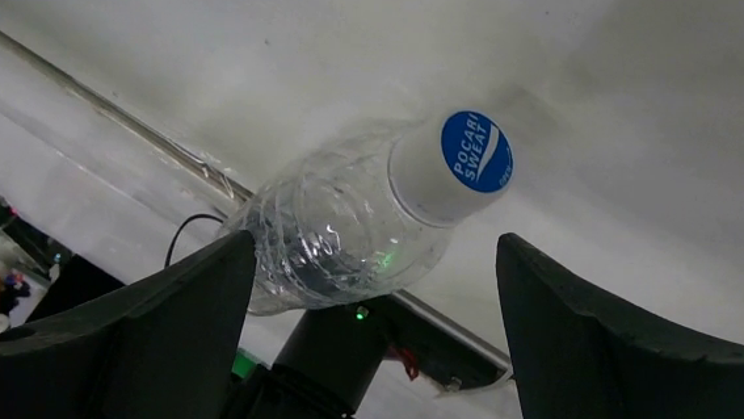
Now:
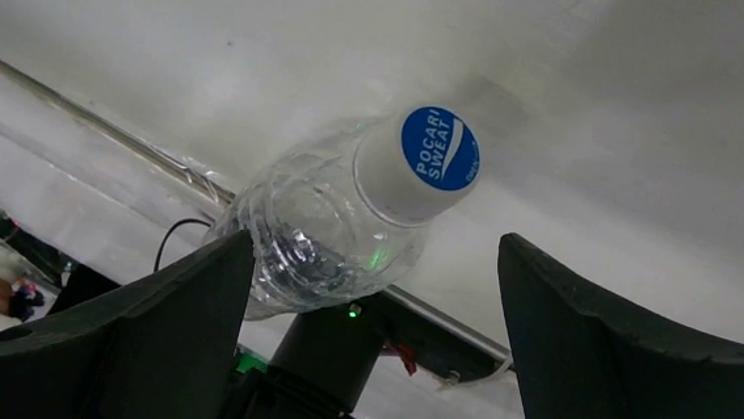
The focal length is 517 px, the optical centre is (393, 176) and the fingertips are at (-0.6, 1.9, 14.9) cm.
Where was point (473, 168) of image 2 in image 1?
[506, 173]
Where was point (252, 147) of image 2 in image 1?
[275, 144]
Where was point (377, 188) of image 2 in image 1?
[411, 186]
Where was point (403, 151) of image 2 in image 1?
[442, 152]
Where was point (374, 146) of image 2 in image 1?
[412, 145]
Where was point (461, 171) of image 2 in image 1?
[495, 174]
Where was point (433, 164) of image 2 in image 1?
[470, 166]
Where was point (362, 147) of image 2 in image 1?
[398, 146]
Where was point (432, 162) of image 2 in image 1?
[469, 163]
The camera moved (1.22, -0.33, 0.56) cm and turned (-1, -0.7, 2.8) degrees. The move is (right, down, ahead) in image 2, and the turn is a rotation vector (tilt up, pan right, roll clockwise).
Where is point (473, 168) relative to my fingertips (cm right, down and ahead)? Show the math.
In image 1: (506, 173)
Lens distortion: small
With the camera's turn undone = (506, 173) rotated by (1, 0.7, -2.8) degrees = (512, 158)
Shift in x = 512 - 473 = 39 px
Pixels from centre = 512 - 393 = 119 px
Depth = (focal length × move right - pixels from centre × move ahead) / shift = (517 × 1.22 - 119 × 0.56) / 39 = (630.74 - 66.64) / 39 = 564.1 / 39 = 14.5 cm
Right of the camera = (x - centre x) × depth / focal length = (473 - 393) × 14.5 / 517 = 2.2 cm
Down from the camera = (y - centre y) × depth / focal length = (168 - 176) × 14.5 / 517 = -0.2 cm
From the fingertips = (right, down, depth) - fingertips = (2.2, -0.2, 14.5) - (-0.6, 1.9, 14.9) = (2.8, -2.1, -0.4) cm
Between the fingers? maybe
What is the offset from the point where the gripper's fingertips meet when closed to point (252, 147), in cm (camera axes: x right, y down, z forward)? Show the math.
In image 1: (275, 144)
Lens distortion: small
With the camera's turn undone = (275, 144) rotated by (1, 0.7, -2.8) degrees = (280, 141)
Shift in x = 280 - 252 = 28 px
Pixels from centre = 280 - 393 = -113 px
Depth = (focal length × move right - pixels from centre × move ahead) / shift = (517 × 1.22 - (-113) × 0.56) / 28 = (630.74 - (-63.28)) / 28 = 694.02 / 28 = 24.8 cm
Right of the camera = (x - centre x) × depth / focal length = (252 - 393) × 24.8 / 517 = -6.8 cm
Down from the camera = (y - centre y) × depth / focal length = (147 - 176) × 24.8 / 517 = -1.4 cm
From the fingertips = (right, down, depth) - fingertips = (-6.8, -1.4, 24.8) - (-0.6, 1.9, 14.9) = (-6.2, -3.3, 9.9) cm
Between the fingers? no
